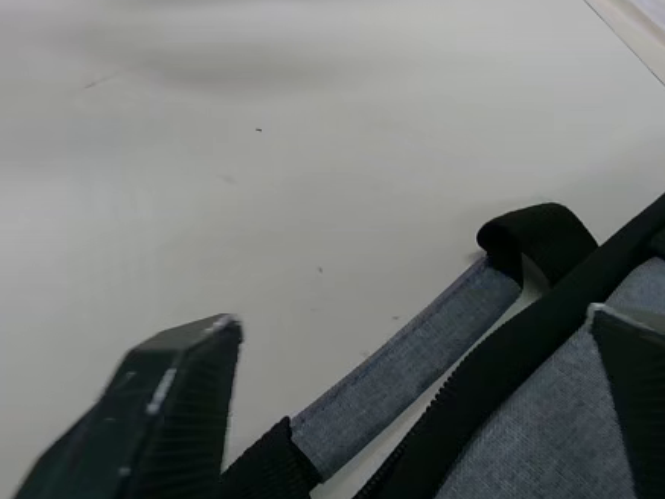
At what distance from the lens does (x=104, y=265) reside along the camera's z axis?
0.165 meters

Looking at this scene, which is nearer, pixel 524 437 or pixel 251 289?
pixel 524 437

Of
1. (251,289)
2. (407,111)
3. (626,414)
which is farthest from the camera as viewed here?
(407,111)

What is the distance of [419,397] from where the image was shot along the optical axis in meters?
0.155

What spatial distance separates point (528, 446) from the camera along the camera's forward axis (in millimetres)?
112

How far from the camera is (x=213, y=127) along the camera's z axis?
0.680 ft

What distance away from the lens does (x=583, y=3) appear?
0.328 metres

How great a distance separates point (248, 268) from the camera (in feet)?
0.565

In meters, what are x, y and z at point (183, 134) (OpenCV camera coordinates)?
(-0.049, -0.038, 0.203)

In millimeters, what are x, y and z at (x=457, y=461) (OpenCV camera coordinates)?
(24, 41, 111)

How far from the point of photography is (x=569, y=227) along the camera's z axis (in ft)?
0.599

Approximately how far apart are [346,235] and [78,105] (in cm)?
9.9

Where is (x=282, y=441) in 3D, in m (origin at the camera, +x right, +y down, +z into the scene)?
(-0.011, 0.043, 0.131)

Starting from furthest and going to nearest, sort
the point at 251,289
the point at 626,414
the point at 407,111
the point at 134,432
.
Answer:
the point at 407,111, the point at 251,289, the point at 626,414, the point at 134,432

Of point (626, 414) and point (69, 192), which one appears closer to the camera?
point (626, 414)

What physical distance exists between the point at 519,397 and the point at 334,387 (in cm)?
4.8

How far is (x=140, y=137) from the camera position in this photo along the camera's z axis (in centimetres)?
19.8

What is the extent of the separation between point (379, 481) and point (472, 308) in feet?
0.220

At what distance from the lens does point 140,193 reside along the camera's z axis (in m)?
0.183

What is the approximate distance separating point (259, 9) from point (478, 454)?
209mm

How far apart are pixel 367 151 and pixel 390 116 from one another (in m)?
0.024

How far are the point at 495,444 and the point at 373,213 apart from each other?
0.325 feet
